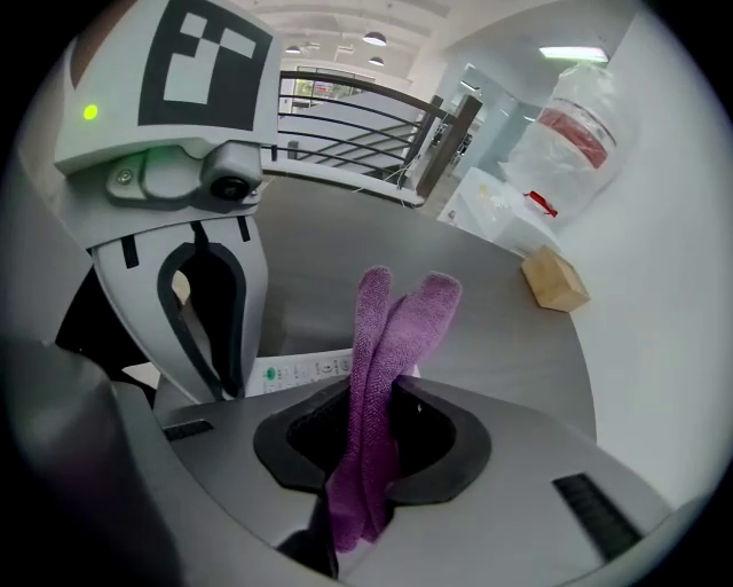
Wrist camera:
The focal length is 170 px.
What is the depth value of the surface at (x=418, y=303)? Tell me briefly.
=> 11.6 cm from the camera.
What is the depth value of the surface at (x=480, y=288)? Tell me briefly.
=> 25.3 cm from the camera.
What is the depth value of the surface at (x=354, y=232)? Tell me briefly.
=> 23.3 cm from the camera.
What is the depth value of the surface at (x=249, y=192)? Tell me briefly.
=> 6.8 cm from the camera.
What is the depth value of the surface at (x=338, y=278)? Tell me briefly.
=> 18.8 cm from the camera.
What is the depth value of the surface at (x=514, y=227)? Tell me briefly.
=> 33.4 cm from the camera.
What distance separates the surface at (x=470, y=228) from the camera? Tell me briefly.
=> Depth: 45.3 cm.
